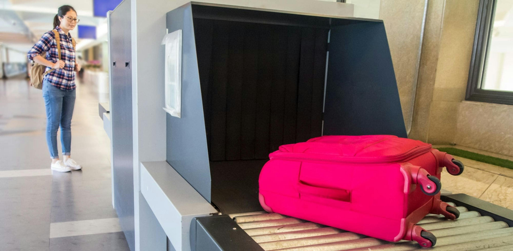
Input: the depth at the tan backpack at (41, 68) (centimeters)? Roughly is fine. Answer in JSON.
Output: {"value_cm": 454}
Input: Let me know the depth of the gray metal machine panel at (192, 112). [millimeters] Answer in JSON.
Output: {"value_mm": 1883}
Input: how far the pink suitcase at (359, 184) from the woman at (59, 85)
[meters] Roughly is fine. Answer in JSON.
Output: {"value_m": 3.61}
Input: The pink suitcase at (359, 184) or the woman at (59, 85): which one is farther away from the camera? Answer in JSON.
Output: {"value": "woman"}
